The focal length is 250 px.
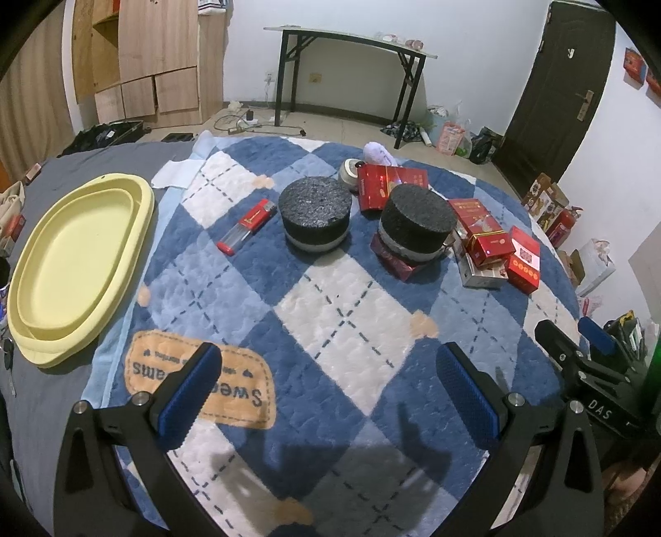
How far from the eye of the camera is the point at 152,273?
0.698 feet

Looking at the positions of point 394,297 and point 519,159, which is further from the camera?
point 519,159

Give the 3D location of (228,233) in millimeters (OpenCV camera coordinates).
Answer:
(-102, -41, 250)

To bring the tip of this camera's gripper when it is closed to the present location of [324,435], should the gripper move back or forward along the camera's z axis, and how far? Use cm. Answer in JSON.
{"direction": "forward", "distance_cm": 2.9}

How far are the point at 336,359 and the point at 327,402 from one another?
35 mm

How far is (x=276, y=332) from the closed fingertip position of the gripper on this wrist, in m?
0.084

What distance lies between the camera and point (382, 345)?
0.678 feet

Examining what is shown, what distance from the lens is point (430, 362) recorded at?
7.92 inches

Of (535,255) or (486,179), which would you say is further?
(486,179)

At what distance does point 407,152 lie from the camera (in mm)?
1419

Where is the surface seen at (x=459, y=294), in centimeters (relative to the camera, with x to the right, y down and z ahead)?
(14.1, 2.2, 24.4)

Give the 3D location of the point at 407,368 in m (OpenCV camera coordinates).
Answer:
(0.068, 0.080, 0.197)

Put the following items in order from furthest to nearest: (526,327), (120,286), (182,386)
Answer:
1. (526,327)
2. (120,286)
3. (182,386)

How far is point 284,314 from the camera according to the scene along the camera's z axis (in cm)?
21.2

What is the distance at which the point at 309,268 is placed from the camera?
24.0 cm

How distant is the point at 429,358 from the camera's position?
0.667 ft

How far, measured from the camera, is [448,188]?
0.343 m

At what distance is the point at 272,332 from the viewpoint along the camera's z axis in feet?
0.663

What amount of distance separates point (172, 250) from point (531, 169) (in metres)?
1.958

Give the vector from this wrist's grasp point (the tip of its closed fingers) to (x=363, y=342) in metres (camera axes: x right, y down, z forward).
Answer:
(0.031, 0.023, 0.076)

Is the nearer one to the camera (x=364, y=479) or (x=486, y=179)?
(x=364, y=479)

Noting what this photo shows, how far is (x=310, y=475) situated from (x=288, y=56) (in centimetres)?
171.5

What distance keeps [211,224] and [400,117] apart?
1.835 meters

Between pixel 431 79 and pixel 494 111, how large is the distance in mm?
568

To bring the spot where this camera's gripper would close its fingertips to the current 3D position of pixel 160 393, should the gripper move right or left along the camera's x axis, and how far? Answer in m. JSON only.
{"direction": "left", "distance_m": 0.054}

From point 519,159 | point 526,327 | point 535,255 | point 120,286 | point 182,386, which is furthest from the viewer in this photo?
point 519,159

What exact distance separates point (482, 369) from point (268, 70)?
2.017 m
